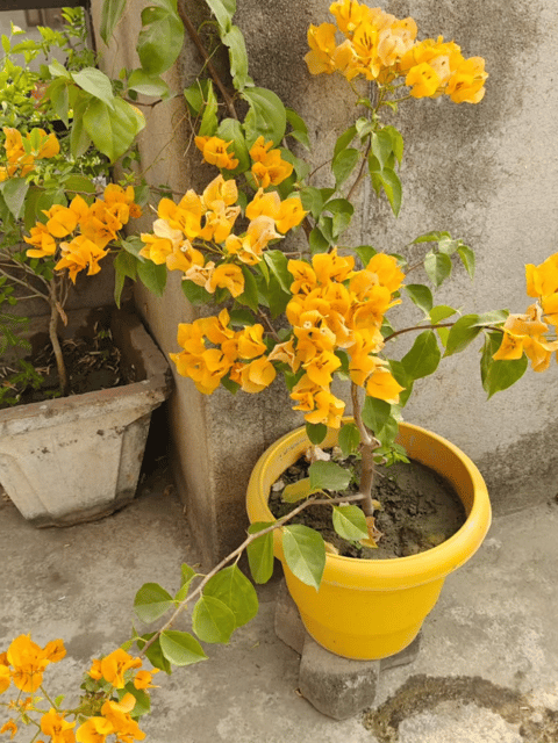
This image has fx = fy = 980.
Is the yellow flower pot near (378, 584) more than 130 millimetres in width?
Yes
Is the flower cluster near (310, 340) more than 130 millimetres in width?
Yes
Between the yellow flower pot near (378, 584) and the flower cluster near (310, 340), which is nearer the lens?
flower cluster
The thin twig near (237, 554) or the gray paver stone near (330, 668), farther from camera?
gray paver stone
